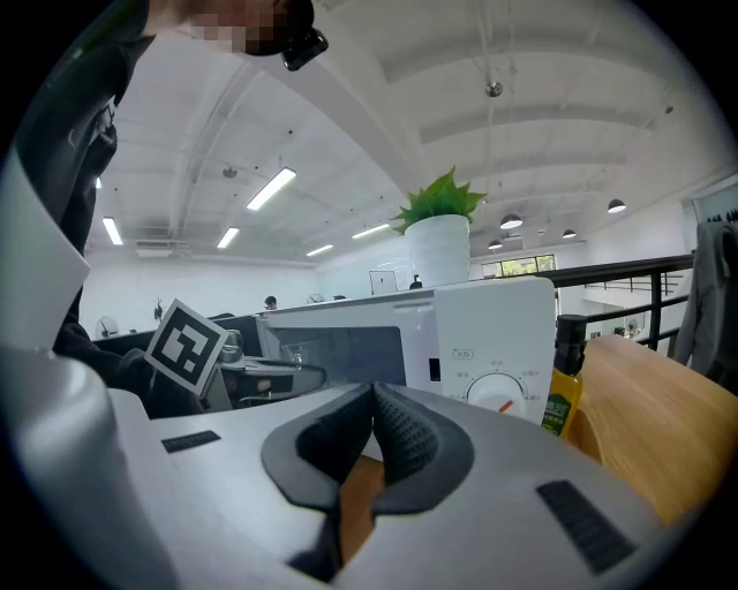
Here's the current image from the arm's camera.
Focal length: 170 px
1. In terms of distance to the camera, which is greater: point (484, 178) or the control panel at (495, 333)?
[a] the control panel at (495, 333)
[b] point (484, 178)
b
2. Compute the norm of the vector from point (276, 327) to the control panel at (495, 333).
[a] 0.36 meters
[b] 0.08 meters
[c] 0.13 meters
[d] 0.22 meters
a
3. In terms of depth, which comes first from the camera: point (518, 328) or point (276, 327)?
[a] point (276, 327)
[b] point (518, 328)
b
4. What is the distance between the camera and point (481, 250)?
[a] 5.67 meters
[b] 11.42 meters
a
5. Compute the depth of point (284, 232) in camera coordinates.
[a] 5.35 meters
[b] 16.39 meters
[c] 9.36 meters
[d] 28.69 meters
a
6. distance camera point (498, 398)
[a] 0.09 meters
[b] 0.02 meters
[c] 0.05 meters
a
7. Compute the depth of point (223, 302) in camera coordinates.
[a] 7.50 meters
[b] 2.93 meters
[c] 1.83 meters
[d] 4.68 meters
d
